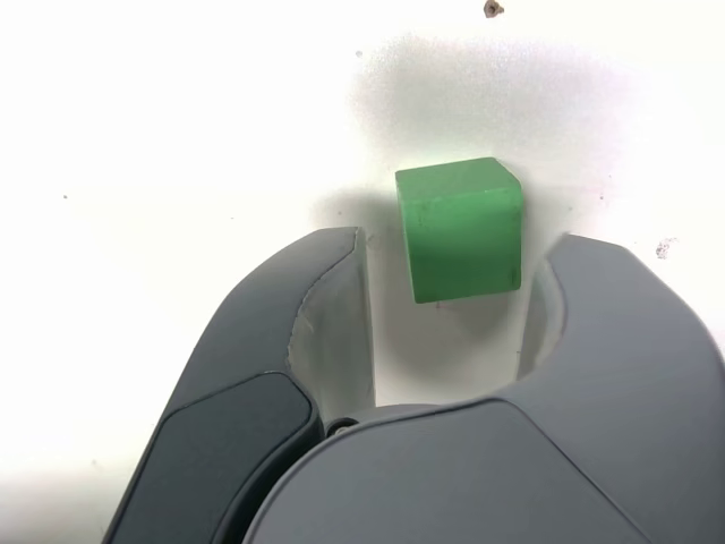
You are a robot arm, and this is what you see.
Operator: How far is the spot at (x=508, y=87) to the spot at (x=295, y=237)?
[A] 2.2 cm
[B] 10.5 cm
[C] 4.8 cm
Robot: [B] 10.5 cm
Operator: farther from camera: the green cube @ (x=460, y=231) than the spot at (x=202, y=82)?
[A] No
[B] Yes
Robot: [A] No
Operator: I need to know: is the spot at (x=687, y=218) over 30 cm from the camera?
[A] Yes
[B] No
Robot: [B] No
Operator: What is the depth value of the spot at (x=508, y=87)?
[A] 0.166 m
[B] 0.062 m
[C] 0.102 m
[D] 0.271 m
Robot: [A] 0.166 m
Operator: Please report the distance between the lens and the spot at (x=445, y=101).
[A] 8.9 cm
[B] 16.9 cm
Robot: [B] 16.9 cm
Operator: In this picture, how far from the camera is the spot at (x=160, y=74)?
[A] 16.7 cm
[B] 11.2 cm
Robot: [A] 16.7 cm
